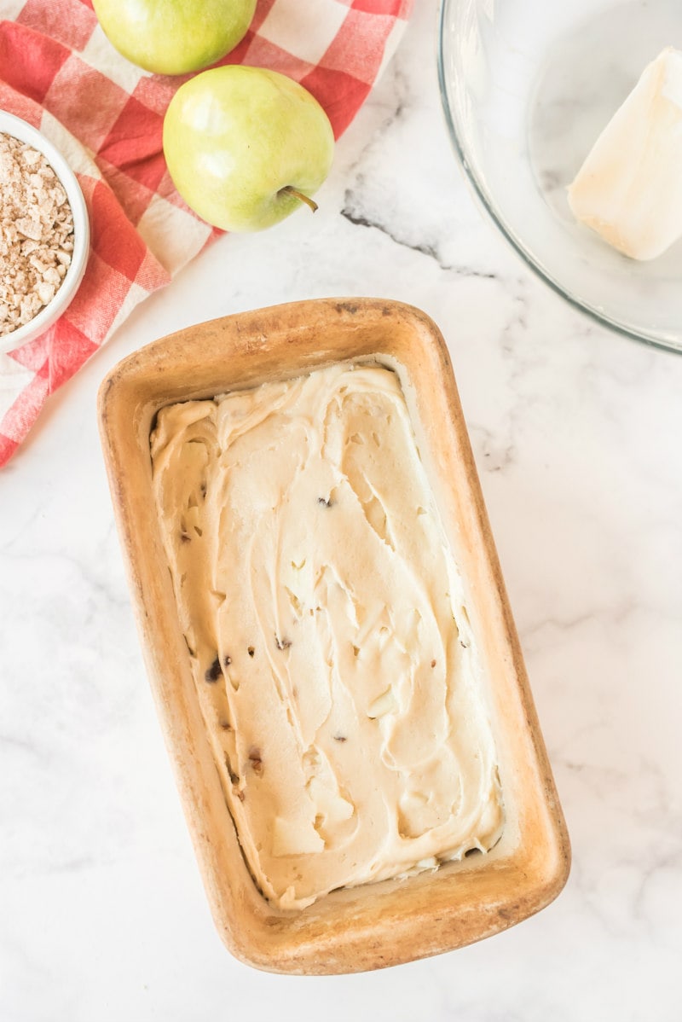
how long is the stoneware baking dish near (165, 651)
Roughly is fine.
About 0.26 m
Determine the physical width of the green apple near (245, 146). Roughly is fine.
About 0.07 m
How far into the scene is the green apple near (245, 146), counting from the camera? Roughly is fine.
About 0.56 m
How wide should I open the fingers to get around the stoneware baking dish near (165, 651)? Roughly is fine.
About 0.14 m
